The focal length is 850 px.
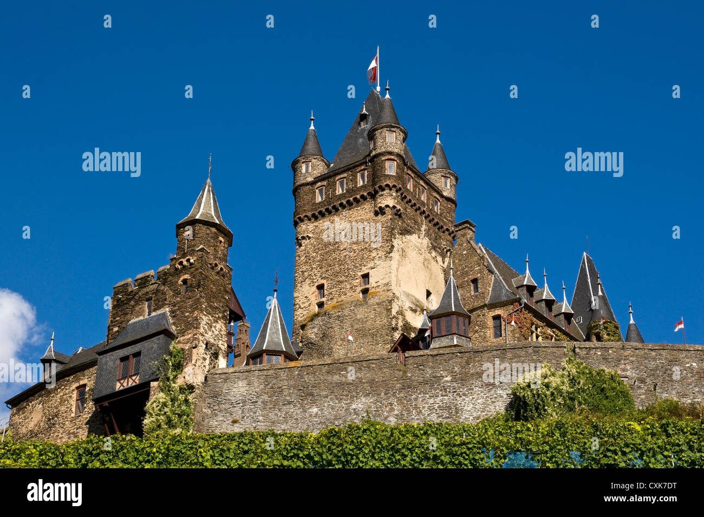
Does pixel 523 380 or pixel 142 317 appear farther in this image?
pixel 142 317

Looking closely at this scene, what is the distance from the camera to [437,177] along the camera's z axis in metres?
55.4

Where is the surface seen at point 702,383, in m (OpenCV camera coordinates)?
(14.23, 5.05, 34.50)

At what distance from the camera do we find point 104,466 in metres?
29.3

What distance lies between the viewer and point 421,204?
51438 mm

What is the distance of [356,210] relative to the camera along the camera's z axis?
5050 centimetres

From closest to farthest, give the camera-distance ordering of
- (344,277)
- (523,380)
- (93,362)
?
(523,380) < (93,362) < (344,277)

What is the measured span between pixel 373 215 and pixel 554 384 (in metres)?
19.3

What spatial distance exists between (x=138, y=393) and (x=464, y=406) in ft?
47.3

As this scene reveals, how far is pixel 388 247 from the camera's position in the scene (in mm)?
47719

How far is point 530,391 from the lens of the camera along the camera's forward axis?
33.0m

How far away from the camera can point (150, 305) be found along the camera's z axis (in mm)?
41375

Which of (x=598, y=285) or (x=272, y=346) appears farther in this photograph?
(x=598, y=285)

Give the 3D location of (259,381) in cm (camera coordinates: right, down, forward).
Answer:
(-414, 550, 3788)

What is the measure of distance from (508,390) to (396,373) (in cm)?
477

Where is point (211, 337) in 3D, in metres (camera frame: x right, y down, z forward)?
(-6.55, 3.69, 39.62)

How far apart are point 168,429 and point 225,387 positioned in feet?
11.0

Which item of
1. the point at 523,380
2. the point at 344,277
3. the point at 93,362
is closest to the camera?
the point at 523,380

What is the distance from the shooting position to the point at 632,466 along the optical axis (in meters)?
25.5

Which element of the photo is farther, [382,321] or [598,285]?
[598,285]

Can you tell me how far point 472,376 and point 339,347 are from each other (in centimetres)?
1254

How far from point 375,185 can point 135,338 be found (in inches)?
683

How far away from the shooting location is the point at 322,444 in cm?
2872
